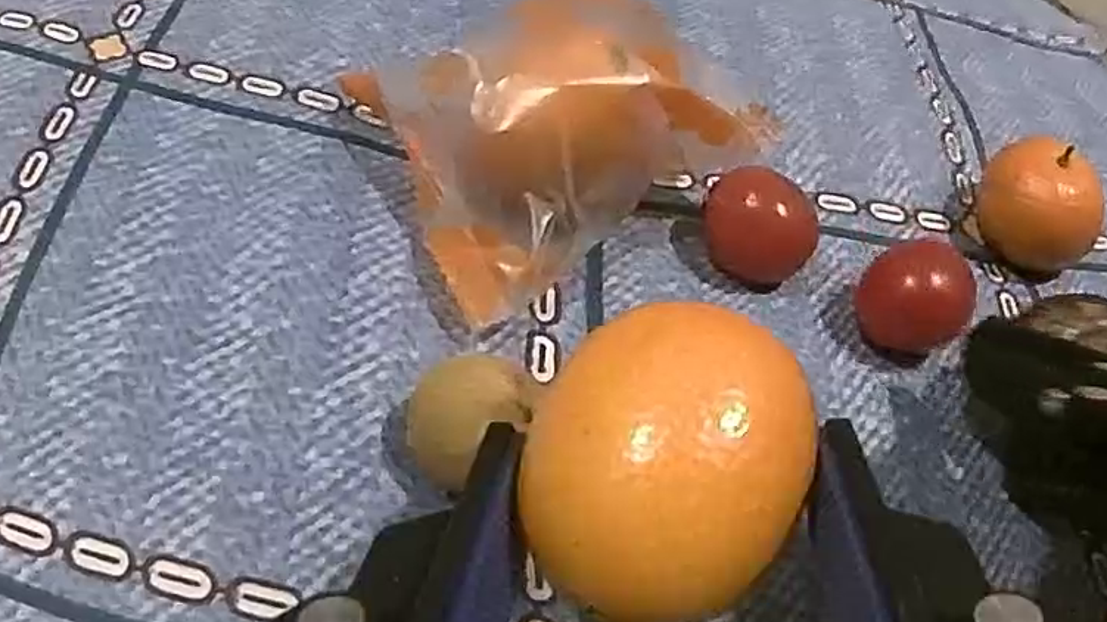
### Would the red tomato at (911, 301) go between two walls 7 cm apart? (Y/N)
Y.

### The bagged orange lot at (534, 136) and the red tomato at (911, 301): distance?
Approximately 9.5 cm.

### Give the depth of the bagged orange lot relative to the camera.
Depth: 19.2 cm.

